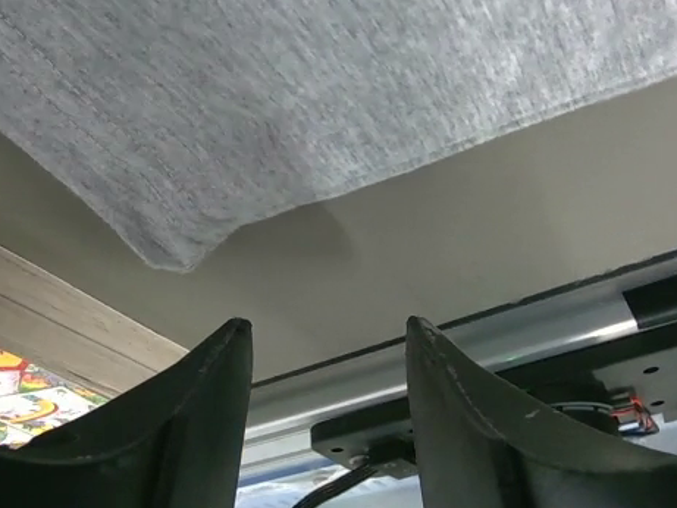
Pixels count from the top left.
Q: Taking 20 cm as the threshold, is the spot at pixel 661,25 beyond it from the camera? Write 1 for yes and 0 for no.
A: 0
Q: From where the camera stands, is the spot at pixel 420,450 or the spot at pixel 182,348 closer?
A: The spot at pixel 420,450
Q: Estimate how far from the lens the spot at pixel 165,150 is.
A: About 12.9 cm
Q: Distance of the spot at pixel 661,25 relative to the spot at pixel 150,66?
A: About 10.2 cm
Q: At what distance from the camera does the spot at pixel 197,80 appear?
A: About 11.5 cm
